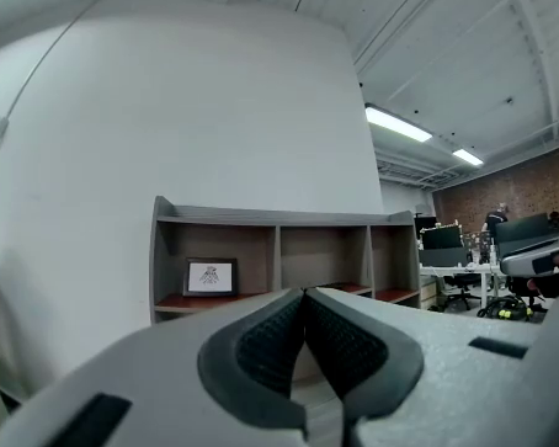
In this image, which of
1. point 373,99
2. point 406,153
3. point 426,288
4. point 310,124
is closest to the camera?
point 310,124

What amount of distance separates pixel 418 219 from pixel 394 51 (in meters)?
3.586

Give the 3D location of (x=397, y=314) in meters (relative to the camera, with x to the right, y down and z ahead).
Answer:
(0.050, 0.041, 0.069)

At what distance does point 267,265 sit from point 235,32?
3.796 feet

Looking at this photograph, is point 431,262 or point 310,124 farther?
point 431,262

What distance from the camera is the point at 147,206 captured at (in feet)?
1.693

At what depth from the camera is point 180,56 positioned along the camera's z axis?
58.8 cm

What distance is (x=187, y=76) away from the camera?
0.591m

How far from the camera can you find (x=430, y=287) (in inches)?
90.56

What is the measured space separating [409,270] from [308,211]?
48.0cm

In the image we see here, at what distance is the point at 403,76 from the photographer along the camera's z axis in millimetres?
1342

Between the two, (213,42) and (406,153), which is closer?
(213,42)

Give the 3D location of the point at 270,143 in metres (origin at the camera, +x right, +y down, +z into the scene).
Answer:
(-0.039, -0.300, 0.656)

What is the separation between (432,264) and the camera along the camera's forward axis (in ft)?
6.745

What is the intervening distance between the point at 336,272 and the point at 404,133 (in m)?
2.046

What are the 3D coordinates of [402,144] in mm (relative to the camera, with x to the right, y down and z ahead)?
(2143, -1354, 2650)

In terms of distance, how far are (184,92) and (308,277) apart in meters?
0.831

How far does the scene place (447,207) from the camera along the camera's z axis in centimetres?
392.8

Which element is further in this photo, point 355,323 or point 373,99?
point 373,99

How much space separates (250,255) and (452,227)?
2596mm

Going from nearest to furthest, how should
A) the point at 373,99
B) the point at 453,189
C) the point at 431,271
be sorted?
the point at 373,99
the point at 431,271
the point at 453,189

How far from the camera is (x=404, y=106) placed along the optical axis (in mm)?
1783

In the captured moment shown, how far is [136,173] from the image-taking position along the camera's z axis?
513mm
